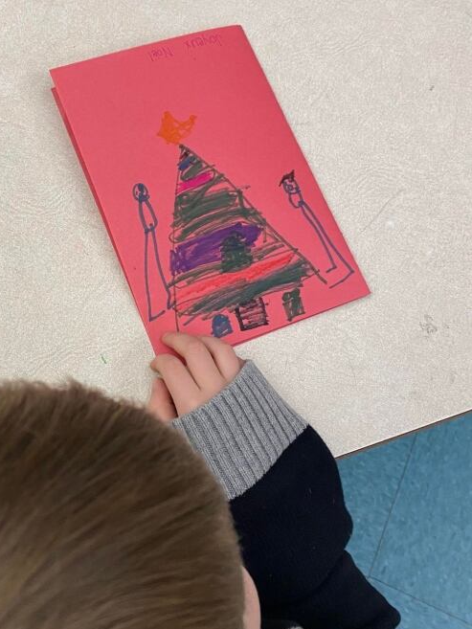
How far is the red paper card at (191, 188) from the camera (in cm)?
52.5
